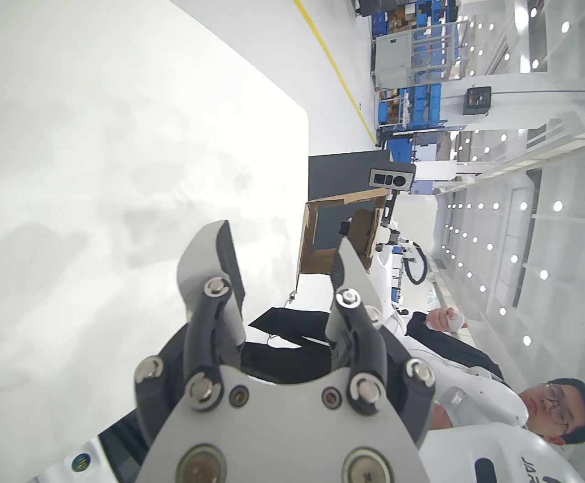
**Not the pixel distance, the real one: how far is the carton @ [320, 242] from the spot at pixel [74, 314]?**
121.3 centimeters.

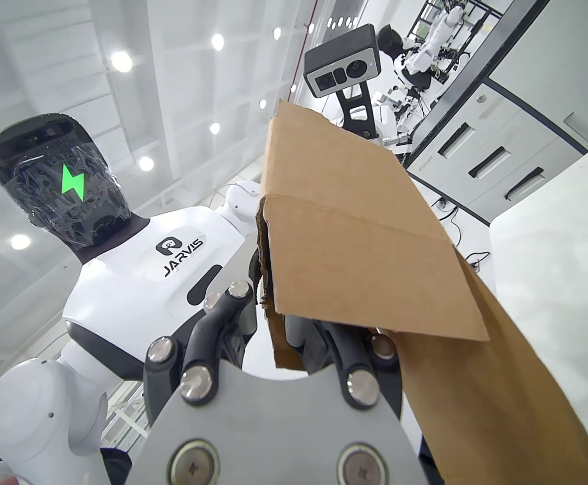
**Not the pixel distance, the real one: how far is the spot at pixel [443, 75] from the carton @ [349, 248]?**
216.1 centimeters.

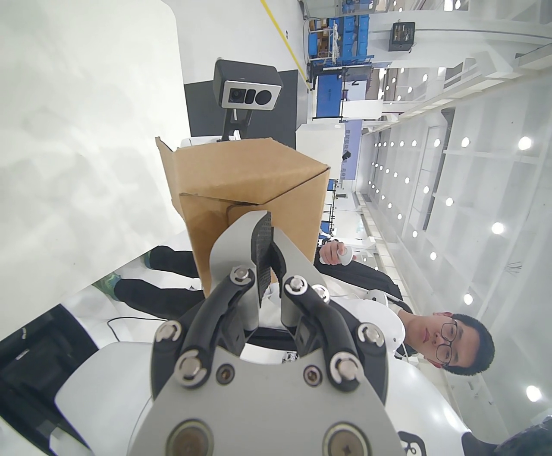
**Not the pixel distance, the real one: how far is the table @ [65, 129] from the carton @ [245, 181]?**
41.7 centimeters.

